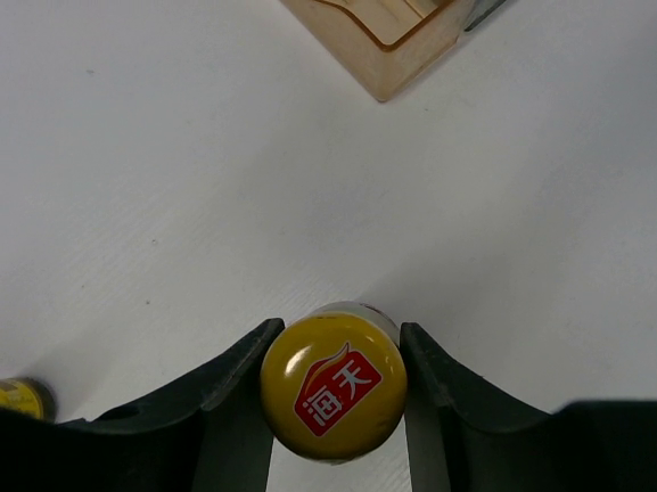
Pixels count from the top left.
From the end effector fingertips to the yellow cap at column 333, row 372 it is 53 millimetres.
